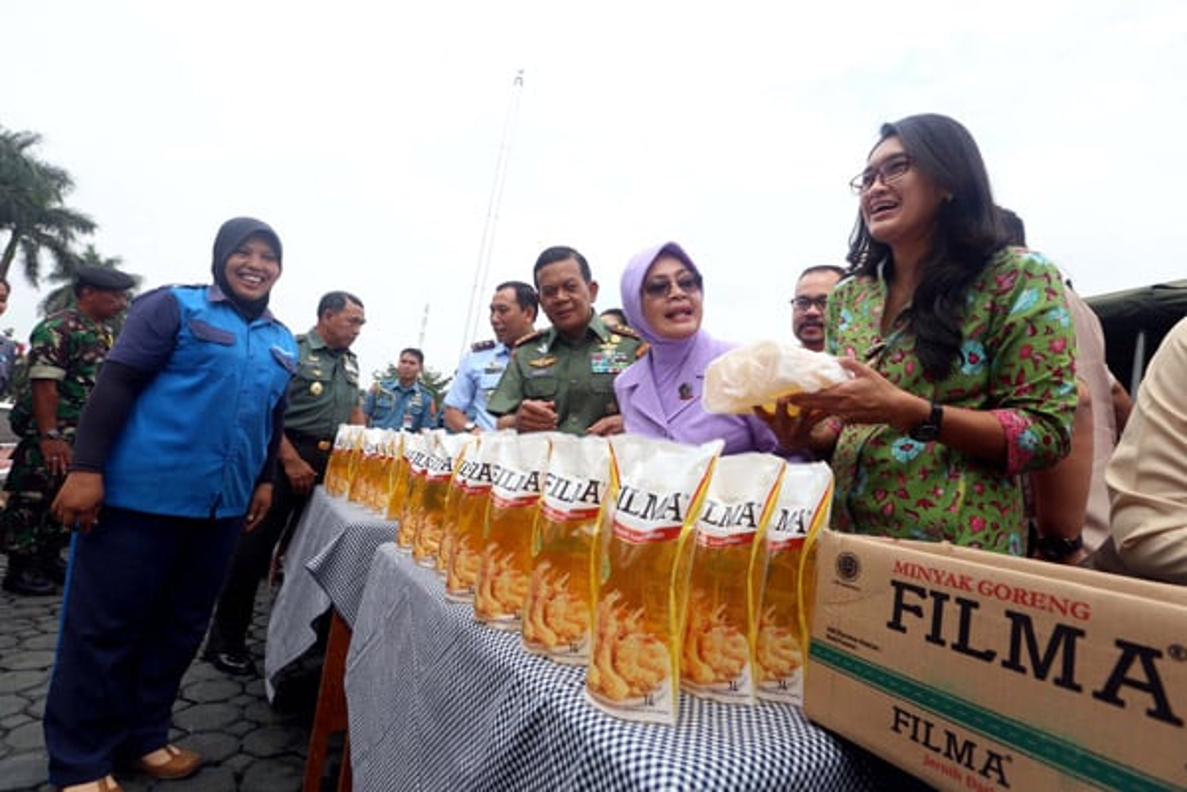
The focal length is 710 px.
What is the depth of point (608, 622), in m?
0.940
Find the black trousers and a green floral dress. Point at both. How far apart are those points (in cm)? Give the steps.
Black trousers: at (262, 551), depth ≈ 290.0 cm
Green floral dress: at (982, 379), depth ≈ 123.0 cm
Difference in the image plane ≈ 211.8 cm
Depth difference = 290.0 − 123.0 = 167.0 cm
Distance = √(difference in the image plane² + depth difference²) = √(211.8² + 167.0²) = 269.7 cm
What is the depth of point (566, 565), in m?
1.057
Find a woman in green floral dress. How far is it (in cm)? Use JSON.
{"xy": [940, 353], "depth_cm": 123.3}
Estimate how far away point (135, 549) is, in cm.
186.2
